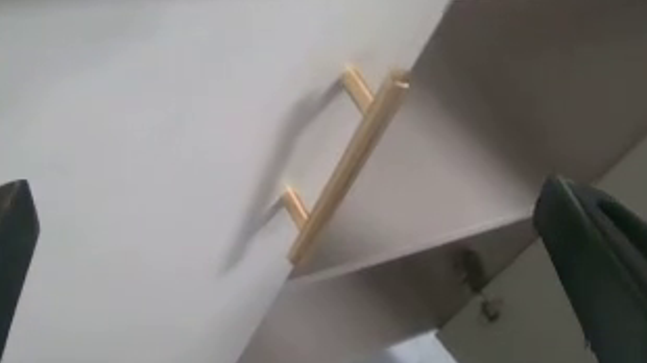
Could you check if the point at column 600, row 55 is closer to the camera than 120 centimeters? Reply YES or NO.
YES
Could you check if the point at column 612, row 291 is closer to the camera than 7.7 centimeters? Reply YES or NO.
NO
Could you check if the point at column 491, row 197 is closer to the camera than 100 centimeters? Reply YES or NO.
YES
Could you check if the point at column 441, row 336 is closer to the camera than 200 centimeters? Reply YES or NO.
YES
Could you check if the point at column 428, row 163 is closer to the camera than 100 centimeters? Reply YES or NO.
YES
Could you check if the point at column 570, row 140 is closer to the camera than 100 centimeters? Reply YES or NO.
YES
